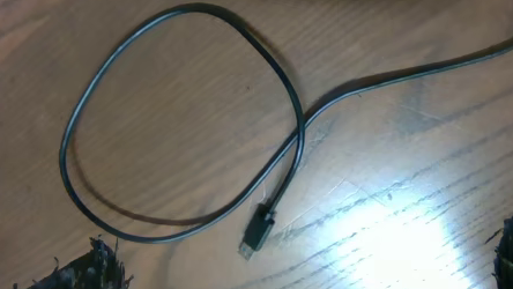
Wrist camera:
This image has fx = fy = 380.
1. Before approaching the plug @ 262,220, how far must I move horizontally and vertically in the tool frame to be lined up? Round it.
Shift 3 cm left and 10 cm down.
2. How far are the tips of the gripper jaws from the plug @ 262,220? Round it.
My estimate: 18 cm.
